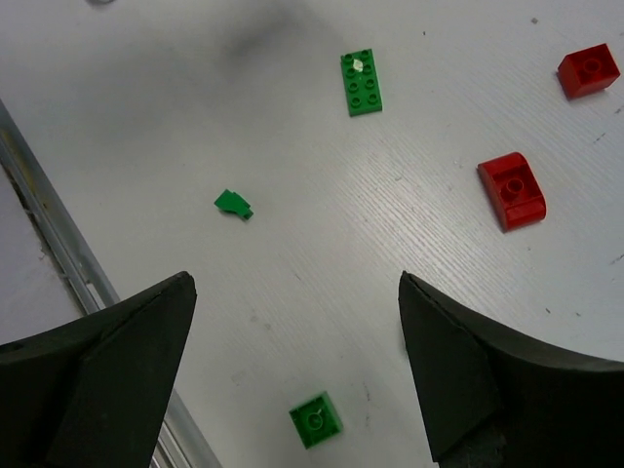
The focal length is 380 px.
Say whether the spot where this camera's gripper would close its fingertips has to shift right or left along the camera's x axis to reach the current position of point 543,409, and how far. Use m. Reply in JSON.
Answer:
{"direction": "right", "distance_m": 0.042}

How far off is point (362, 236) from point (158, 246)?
0.20m

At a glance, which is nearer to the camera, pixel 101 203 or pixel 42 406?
pixel 42 406

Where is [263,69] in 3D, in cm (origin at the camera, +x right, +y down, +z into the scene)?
(-5.1, -18.0, 40.2)

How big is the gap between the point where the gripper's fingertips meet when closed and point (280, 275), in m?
0.21

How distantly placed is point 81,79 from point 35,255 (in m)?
0.21

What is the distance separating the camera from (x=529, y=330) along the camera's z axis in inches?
12.06

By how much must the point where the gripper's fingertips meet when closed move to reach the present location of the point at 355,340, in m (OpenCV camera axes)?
(0.044, 0.071, 0.182)

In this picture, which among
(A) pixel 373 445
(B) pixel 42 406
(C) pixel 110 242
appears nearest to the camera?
(B) pixel 42 406

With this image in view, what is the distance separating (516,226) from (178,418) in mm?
345

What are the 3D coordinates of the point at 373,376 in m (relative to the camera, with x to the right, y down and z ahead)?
(0.052, 0.116, 0.323)

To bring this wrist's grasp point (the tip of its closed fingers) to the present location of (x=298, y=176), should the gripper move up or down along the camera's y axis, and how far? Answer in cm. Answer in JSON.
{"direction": "up", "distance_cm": 7.7}

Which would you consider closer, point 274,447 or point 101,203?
point 274,447

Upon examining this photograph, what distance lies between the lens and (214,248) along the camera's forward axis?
1.225ft

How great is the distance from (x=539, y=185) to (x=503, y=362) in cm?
31.0

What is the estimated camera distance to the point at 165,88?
42.2 cm

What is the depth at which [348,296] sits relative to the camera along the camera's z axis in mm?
339

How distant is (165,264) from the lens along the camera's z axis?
38.0 cm

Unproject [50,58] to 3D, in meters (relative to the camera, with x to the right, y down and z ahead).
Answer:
(-0.323, -0.223, 0.465)

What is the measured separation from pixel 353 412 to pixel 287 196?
0.665ft

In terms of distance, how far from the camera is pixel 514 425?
66mm

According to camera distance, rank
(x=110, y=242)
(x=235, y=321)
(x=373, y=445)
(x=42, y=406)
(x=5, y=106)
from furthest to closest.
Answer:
(x=5, y=106), (x=110, y=242), (x=235, y=321), (x=373, y=445), (x=42, y=406)

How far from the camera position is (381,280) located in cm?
33.7

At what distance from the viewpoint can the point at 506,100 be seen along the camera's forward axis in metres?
0.34

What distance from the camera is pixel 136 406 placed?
101 mm

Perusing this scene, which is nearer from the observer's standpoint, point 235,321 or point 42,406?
point 42,406

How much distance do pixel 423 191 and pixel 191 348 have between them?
26.0 centimetres
